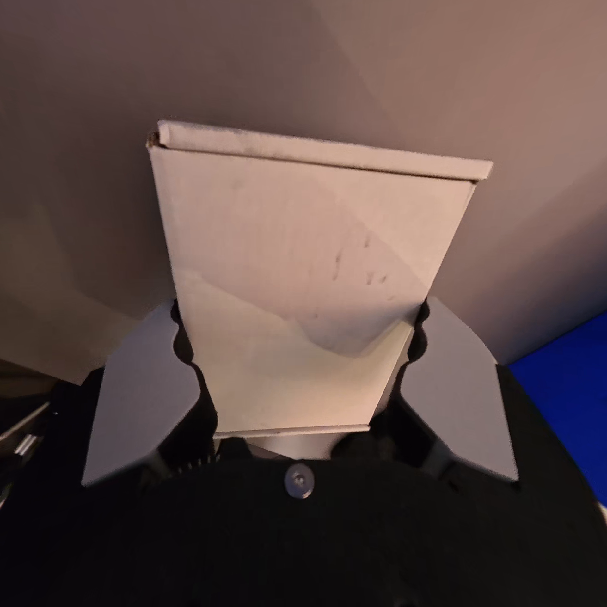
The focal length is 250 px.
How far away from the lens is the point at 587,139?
5.02 inches

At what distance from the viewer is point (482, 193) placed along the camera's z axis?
140mm

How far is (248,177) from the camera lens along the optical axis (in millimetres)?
79

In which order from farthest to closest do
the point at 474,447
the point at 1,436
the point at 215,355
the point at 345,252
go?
the point at 1,436 > the point at 215,355 > the point at 345,252 > the point at 474,447

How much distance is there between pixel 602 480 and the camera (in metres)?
0.142

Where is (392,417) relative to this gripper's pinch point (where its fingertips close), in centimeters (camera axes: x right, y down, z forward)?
(2.7, 4.0, -7.1)

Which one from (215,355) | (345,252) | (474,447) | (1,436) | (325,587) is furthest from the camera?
(1,436)

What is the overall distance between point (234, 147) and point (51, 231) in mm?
137

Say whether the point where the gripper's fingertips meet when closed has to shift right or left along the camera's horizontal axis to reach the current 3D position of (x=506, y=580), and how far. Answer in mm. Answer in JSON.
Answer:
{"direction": "right", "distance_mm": 32}

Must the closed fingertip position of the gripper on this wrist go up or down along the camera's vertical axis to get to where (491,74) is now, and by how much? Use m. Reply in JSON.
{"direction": "up", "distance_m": 0.094}

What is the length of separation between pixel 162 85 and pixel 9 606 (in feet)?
0.518

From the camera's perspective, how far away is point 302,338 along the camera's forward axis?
117 mm

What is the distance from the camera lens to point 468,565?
0.040 m

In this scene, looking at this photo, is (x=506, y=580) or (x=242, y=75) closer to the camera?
(x=506, y=580)

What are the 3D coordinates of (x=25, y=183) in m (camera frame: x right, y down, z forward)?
(-0.139, -0.060, 0.127)

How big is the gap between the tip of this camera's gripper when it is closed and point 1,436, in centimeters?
23.8

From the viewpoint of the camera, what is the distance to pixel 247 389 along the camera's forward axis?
13.2cm

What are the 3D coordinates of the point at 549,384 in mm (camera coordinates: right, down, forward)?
(180, 59, 187)

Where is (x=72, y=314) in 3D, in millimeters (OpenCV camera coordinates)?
(-156, 8, 171)

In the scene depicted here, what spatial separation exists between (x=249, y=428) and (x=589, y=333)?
9.82 inches

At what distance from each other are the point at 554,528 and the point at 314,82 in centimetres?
15.8

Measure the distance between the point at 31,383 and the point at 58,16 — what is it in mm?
272

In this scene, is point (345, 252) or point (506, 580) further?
point (345, 252)

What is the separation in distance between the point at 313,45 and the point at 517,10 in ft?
0.268

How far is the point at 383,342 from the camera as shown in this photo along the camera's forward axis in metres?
0.124

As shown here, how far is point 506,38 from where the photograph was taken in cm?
10.6

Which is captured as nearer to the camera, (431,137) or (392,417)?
(392,417)
